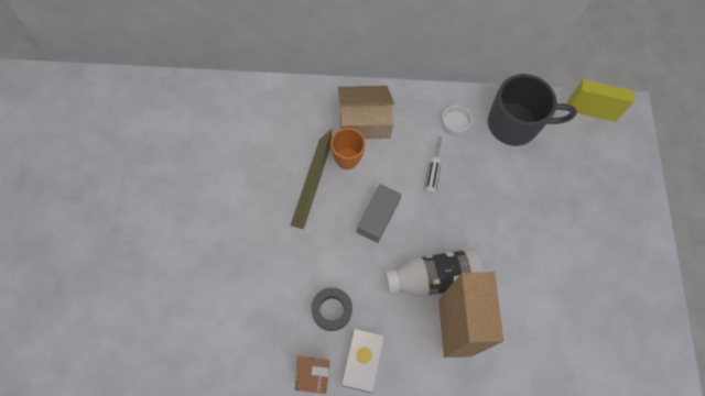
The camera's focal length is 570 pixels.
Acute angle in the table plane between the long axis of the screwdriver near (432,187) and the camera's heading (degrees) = 8
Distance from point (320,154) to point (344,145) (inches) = 1.8
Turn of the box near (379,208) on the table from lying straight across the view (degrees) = 63
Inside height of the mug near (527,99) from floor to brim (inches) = 2.7
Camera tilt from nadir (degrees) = 22
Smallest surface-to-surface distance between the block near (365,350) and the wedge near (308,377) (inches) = 0.7
